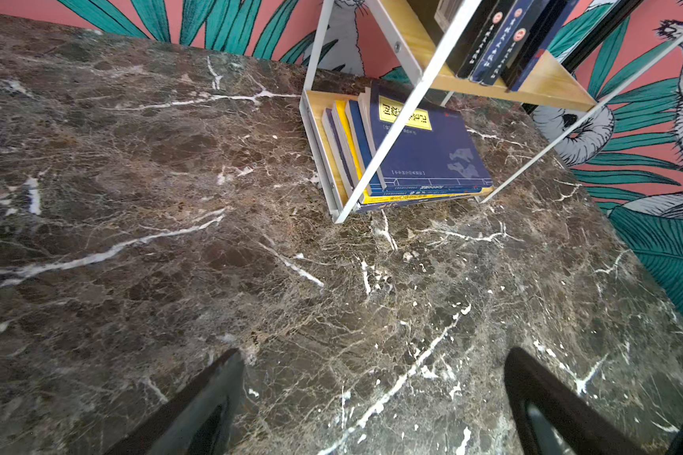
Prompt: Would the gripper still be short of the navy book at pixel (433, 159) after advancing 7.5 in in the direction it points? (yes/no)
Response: Yes.

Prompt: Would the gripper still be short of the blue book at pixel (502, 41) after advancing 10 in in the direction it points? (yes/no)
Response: No.

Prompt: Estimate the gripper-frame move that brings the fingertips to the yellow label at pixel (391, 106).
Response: Right: 1.2 in, up: 1.7 in, forward: 12.1 in.

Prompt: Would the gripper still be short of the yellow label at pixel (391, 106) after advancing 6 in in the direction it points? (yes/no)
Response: Yes.

